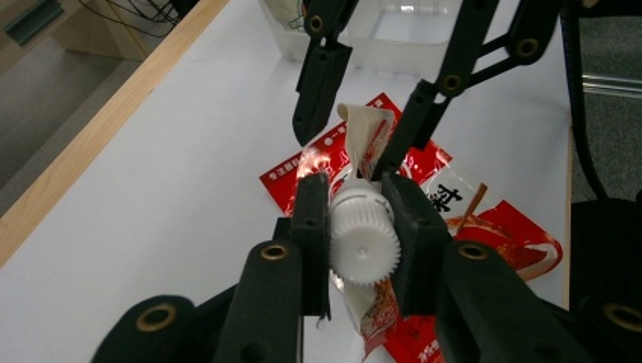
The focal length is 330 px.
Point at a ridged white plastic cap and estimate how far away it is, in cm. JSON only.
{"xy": [364, 241], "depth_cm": 8.3}
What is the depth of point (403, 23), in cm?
43.6
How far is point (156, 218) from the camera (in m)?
0.336
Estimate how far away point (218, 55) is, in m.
0.468
